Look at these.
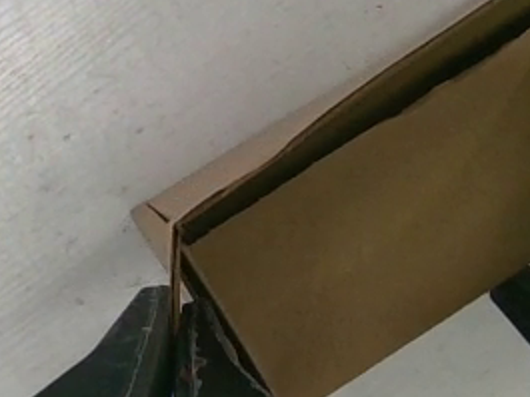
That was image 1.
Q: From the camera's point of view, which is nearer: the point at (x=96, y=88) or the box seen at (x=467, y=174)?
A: the box seen at (x=467, y=174)
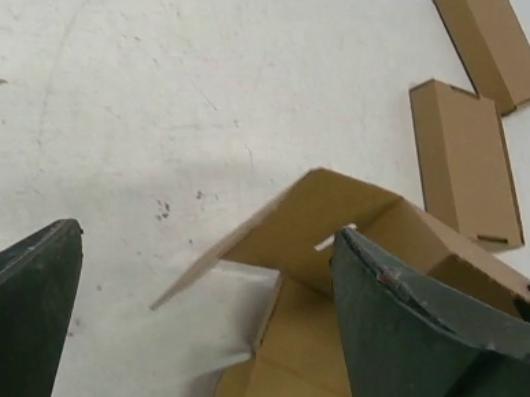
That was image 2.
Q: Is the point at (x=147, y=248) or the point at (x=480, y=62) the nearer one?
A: the point at (x=147, y=248)
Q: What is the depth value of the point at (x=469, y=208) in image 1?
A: 19.1 cm
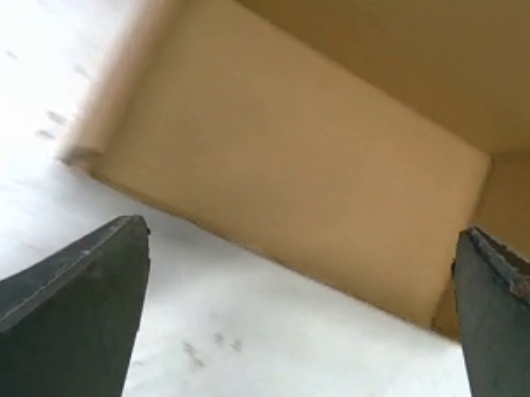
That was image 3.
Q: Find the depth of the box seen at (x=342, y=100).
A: 29.0 cm
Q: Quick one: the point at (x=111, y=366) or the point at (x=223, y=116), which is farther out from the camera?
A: the point at (x=223, y=116)
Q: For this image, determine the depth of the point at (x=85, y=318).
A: 11.7 cm
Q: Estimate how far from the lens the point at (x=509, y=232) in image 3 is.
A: 28.9 cm
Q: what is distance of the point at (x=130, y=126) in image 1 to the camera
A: 25.5 cm
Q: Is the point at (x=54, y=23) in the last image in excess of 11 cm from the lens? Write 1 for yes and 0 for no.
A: 1
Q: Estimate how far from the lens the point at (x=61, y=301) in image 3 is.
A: 10.6 cm
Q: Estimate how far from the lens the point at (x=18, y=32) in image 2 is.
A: 27.4 cm
